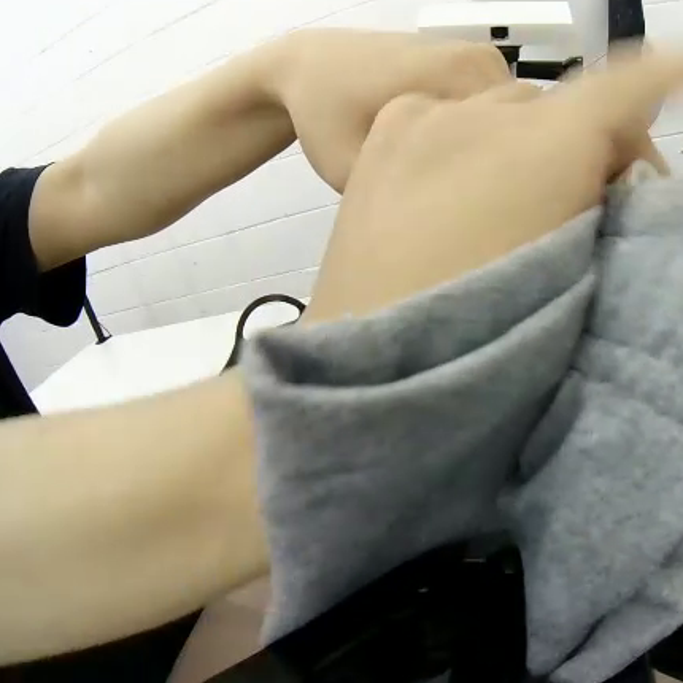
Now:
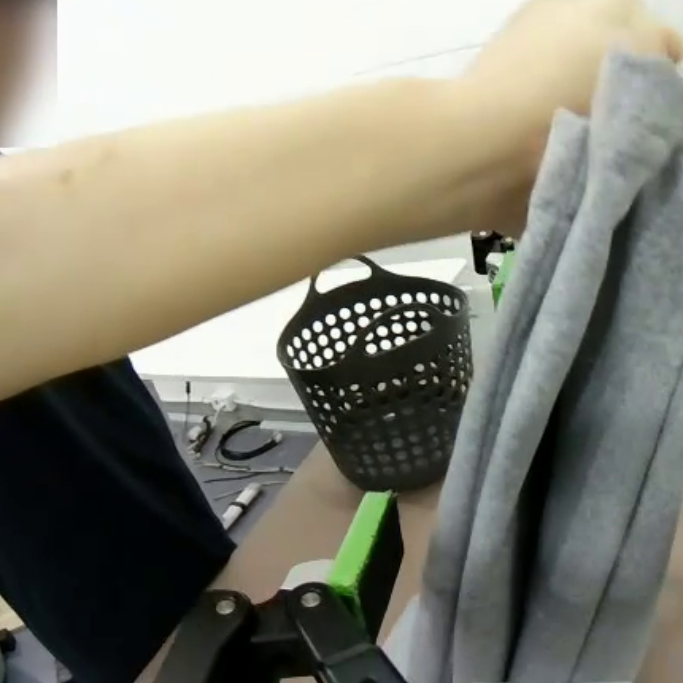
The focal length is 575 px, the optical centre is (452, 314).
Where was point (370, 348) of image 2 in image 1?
hidden
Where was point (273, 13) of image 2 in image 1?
[183, 49]
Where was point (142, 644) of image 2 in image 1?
out of view
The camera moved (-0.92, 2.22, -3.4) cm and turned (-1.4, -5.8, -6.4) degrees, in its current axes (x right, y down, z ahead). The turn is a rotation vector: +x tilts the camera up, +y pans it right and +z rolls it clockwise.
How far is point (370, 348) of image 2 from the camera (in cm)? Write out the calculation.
In image 1: hidden, so can't triangulate
Estimated depth ≈ 82.4 cm
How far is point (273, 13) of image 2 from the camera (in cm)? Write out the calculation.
In image 1: (183, 49)
Lens distortion: too large to triangulate
Estimated depth ≈ 169.2 cm
